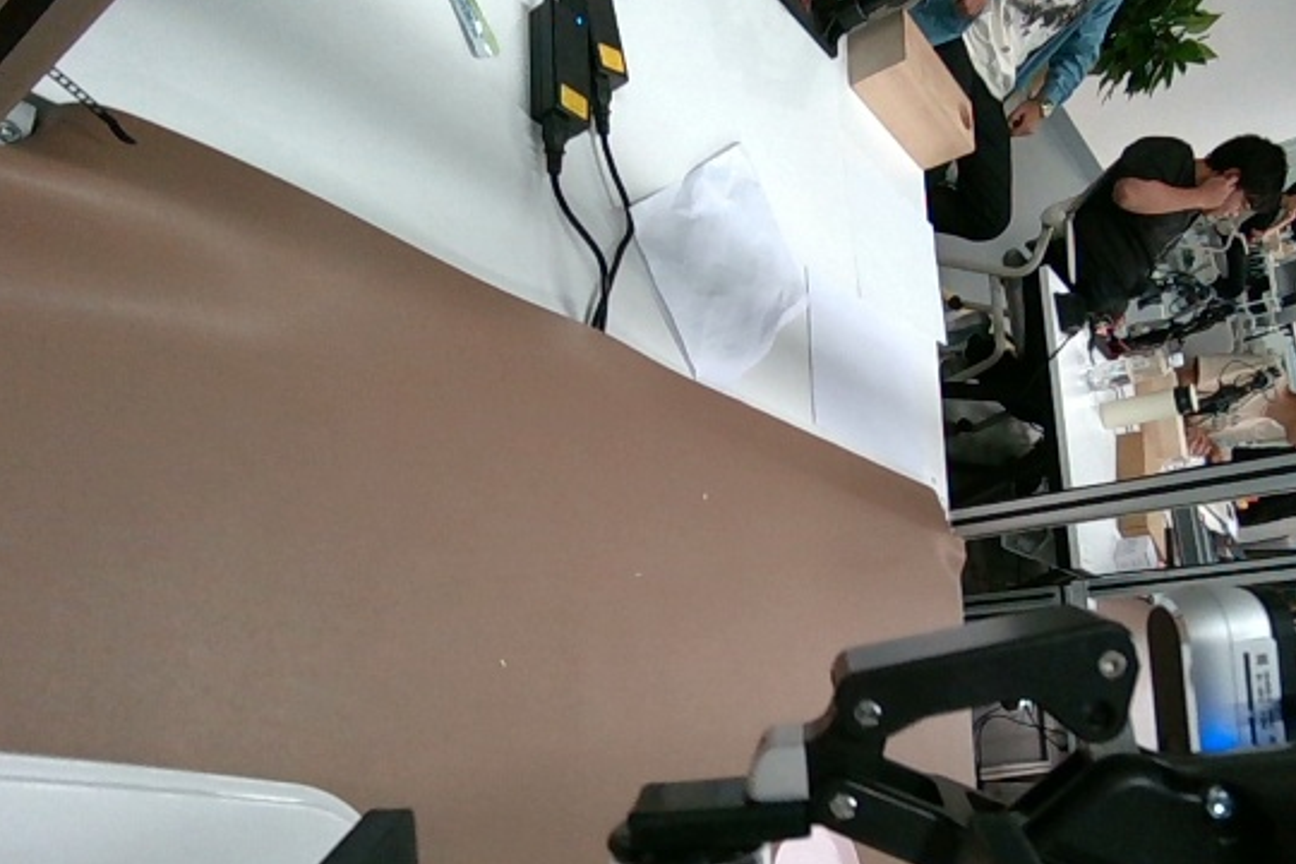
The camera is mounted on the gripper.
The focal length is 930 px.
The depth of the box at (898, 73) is 1.30 m.
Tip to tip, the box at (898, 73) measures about 0.24 m.
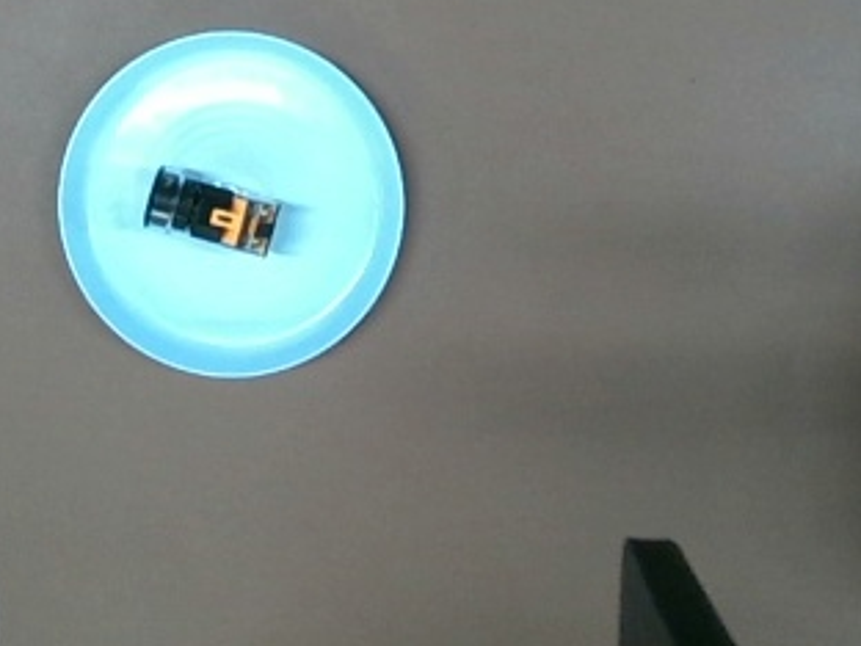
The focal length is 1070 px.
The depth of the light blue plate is 0.58 m.
